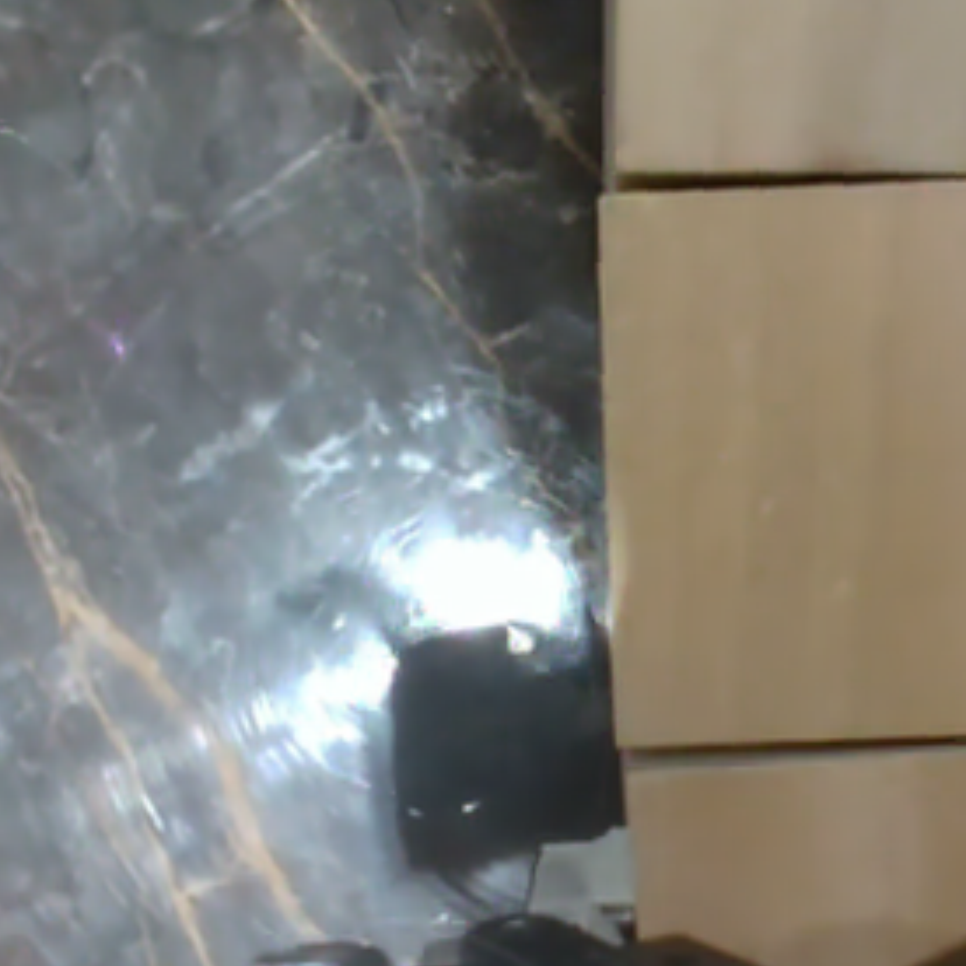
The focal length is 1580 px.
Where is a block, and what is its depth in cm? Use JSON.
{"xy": [869, 337], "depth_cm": 16.9}
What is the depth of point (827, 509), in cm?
17.1
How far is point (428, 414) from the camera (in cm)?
22.7
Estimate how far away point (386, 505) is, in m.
0.228
